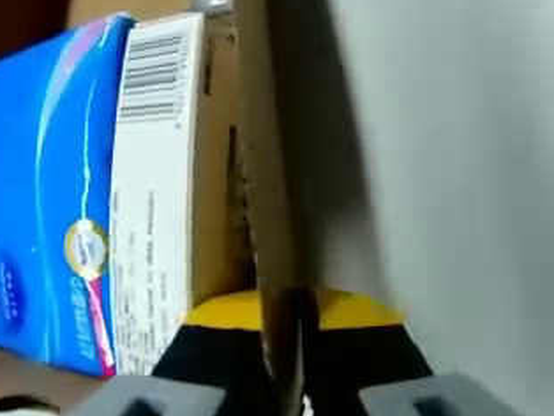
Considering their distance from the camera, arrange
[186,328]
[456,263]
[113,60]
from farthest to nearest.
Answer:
1. [456,263]
2. [113,60]
3. [186,328]

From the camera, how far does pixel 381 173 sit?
0.155 m

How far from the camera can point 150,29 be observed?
0.103 metres

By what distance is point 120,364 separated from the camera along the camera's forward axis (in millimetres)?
103

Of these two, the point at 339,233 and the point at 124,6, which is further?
the point at 124,6

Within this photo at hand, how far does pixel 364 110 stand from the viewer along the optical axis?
0.515 feet

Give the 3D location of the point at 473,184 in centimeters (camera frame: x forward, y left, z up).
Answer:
(14.7, -8.6, 0.7)

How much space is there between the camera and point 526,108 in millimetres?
143

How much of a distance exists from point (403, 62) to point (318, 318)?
121 mm

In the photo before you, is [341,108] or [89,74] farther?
[341,108]

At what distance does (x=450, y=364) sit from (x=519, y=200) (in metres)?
0.080

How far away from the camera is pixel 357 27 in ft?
0.519

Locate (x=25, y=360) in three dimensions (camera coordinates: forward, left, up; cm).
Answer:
(11.5, 9.7, -6.7)

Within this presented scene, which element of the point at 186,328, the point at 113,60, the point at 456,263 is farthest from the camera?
the point at 456,263

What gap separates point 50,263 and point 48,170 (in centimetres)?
3.4

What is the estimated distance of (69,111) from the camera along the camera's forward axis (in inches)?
4.59

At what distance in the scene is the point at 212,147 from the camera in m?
0.107

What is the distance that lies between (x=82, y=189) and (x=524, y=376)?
0.678 feet

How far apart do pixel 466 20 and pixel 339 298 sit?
14.5 cm

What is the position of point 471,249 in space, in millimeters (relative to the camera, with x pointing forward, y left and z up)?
(147, -84, -22)

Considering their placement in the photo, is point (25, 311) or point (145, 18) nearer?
point (25, 311)

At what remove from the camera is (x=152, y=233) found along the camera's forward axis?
0.332 feet

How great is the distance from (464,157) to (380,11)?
0.266 feet
